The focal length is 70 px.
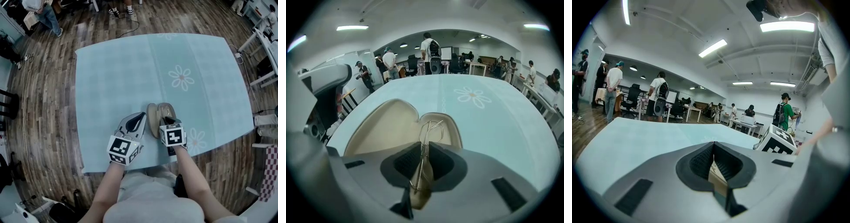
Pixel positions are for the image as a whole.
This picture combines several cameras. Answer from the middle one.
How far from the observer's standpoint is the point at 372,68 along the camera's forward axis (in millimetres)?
2814

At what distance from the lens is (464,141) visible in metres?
0.110

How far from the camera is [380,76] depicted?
11.417 feet

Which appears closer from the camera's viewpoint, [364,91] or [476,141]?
[476,141]

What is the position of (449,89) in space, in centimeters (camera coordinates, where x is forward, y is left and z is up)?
(27.5, -10.9, 9.5)

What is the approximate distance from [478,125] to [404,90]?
33.7 centimetres

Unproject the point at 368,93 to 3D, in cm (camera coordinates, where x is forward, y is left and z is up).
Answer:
(299.6, 317.2, 93.1)

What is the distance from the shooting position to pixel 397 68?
227.0cm

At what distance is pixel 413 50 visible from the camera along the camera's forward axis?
4.564 metres

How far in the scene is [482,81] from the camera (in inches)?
12.79

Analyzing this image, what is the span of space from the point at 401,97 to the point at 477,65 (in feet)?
10.296

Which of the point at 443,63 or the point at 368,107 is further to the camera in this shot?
the point at 443,63

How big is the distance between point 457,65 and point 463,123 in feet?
9.296

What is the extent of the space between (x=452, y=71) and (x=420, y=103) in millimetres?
2589

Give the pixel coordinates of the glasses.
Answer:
[430, 124]

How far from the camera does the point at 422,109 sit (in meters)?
0.197

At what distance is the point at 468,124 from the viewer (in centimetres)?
13.4
